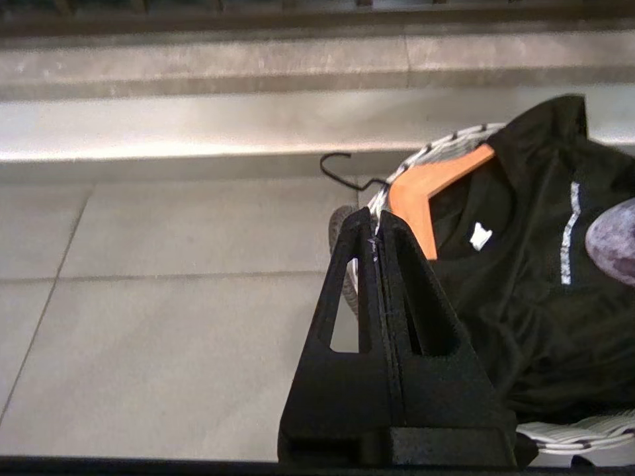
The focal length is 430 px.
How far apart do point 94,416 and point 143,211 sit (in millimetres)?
407

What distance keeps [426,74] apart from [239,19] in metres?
0.33

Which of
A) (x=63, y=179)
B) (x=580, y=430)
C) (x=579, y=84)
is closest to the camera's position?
(x=580, y=430)

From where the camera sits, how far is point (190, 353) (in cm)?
74.7

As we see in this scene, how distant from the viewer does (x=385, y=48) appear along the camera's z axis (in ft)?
2.40

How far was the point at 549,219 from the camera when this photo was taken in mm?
450

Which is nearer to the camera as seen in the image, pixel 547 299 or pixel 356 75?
pixel 547 299

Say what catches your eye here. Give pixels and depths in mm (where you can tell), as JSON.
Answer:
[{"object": "hanger", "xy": [421, 192]}, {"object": "basket", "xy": [606, 430], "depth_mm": 352}, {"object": "garment", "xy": [573, 298], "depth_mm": 400}]

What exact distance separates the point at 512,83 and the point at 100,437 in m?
0.89

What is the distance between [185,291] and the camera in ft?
2.67

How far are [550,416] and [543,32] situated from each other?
645 mm

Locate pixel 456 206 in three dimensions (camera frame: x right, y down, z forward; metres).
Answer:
(0.163, -0.037, 0.492)

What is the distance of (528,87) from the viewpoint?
2.424ft

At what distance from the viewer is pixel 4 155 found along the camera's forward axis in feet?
3.01

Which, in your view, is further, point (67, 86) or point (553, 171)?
point (67, 86)

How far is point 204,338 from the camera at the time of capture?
760mm

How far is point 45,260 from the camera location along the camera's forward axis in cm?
87.1

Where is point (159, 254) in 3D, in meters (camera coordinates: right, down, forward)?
(-0.308, 0.031, 0.860)
